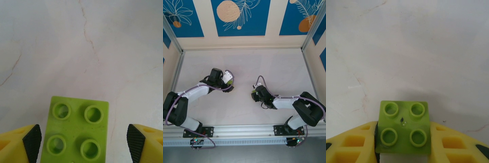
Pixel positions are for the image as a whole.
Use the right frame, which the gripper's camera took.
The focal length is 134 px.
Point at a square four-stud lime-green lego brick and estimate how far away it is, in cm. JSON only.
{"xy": [403, 127], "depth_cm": 7.8}
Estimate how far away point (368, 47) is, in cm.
13.7
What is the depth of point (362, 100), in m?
0.119
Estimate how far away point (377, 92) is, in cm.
12.0
